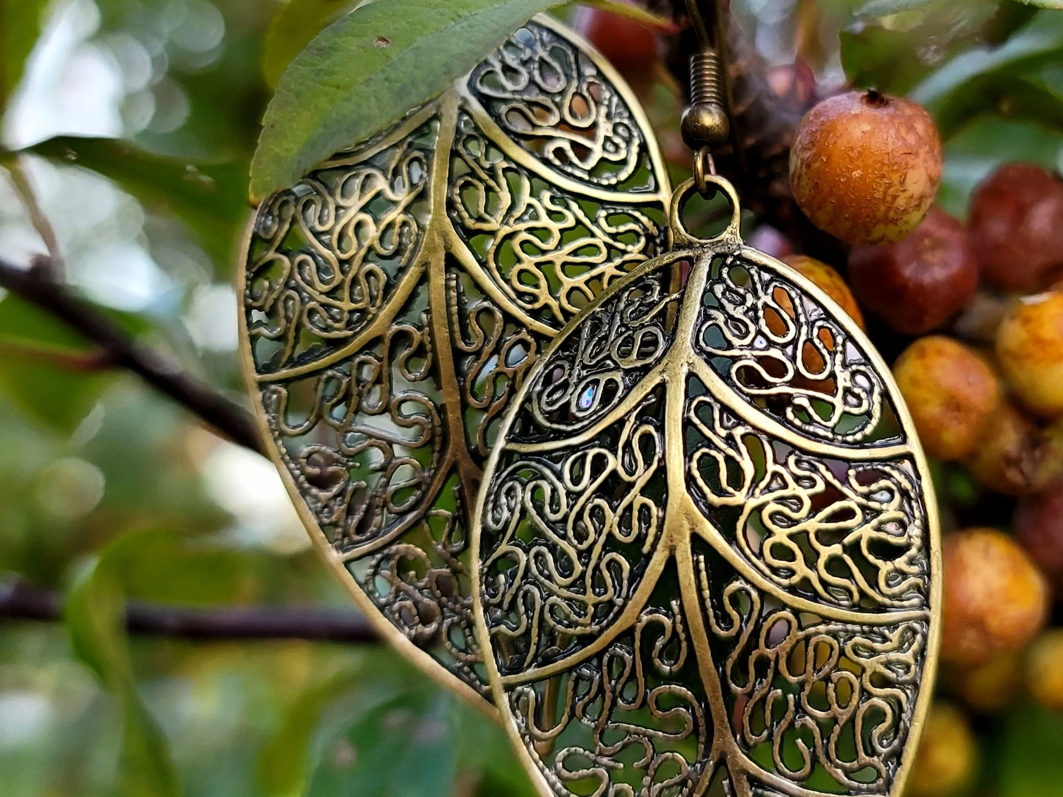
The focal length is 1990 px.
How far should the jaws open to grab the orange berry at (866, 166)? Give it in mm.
Close to 10 millimetres.
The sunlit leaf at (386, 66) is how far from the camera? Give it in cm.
That's 11.9 centimetres.
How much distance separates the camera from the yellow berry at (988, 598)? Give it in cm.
Close to 15.2 centimetres.
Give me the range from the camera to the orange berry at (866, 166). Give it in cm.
Somewhere near 13.2 centimetres.
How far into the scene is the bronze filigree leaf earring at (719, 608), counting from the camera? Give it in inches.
That's 4.9 inches.
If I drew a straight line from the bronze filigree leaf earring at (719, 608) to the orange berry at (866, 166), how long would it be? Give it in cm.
They're about 3.1 centimetres apart.
